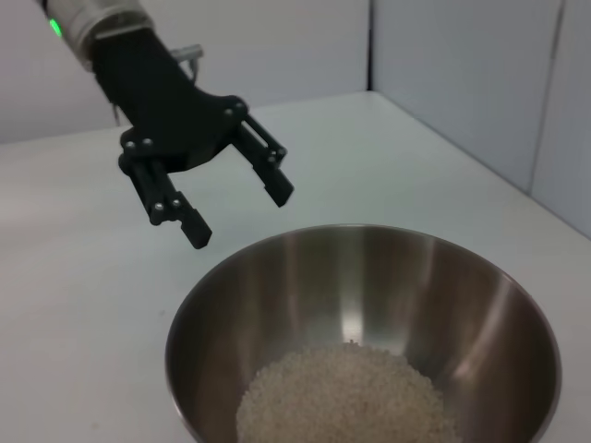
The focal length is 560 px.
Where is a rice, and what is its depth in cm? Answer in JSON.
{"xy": [346, 392], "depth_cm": 38.9}
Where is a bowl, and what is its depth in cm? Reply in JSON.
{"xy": [480, 304], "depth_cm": 36.9}
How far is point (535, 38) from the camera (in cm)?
56.0
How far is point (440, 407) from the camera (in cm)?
37.4
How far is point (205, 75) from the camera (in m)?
0.84
